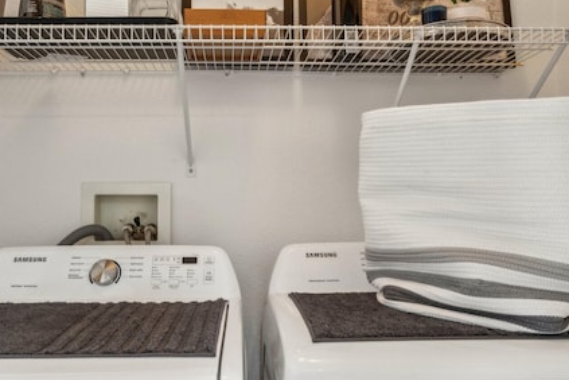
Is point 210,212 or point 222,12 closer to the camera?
point 222,12

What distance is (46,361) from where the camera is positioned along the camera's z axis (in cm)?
74

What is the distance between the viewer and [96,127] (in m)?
1.40

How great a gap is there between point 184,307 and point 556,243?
0.69 metres

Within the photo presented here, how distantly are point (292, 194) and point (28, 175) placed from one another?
0.72 meters

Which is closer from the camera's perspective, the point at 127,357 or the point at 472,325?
the point at 127,357

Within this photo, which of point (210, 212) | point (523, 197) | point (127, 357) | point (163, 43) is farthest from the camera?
point (210, 212)

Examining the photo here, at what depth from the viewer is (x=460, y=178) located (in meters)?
0.94

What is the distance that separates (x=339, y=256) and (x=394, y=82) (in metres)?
0.54

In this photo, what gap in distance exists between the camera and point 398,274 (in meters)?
1.03

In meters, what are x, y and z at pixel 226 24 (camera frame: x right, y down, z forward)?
(-0.13, -0.36, 1.15)

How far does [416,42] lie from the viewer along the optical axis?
1172mm

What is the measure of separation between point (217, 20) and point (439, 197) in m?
0.61

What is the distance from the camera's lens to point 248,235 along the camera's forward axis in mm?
1435

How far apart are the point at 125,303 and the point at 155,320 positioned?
0.19 metres

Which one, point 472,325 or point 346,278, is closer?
point 472,325

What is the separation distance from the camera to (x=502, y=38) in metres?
1.24

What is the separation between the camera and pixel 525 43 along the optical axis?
1269 mm

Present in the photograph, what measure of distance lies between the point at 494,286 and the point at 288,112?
0.75 meters

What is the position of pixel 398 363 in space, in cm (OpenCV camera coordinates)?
(17, 25, 77)

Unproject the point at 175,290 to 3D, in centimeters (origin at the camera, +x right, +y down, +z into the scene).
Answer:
(-25, 23, 118)

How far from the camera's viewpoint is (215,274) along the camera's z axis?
121 cm

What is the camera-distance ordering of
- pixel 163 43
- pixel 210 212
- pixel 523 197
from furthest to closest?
pixel 210 212
pixel 163 43
pixel 523 197
